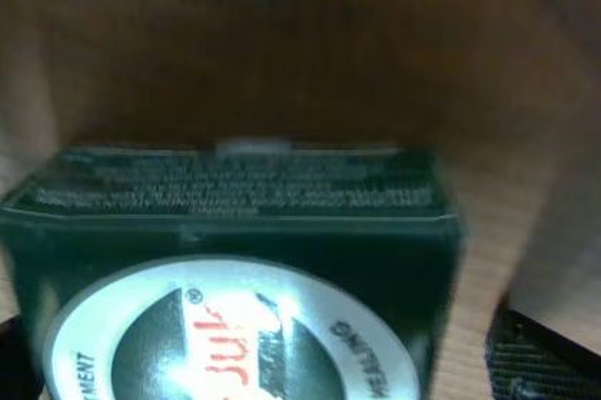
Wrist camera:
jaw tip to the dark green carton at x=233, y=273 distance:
4.2 centimetres.
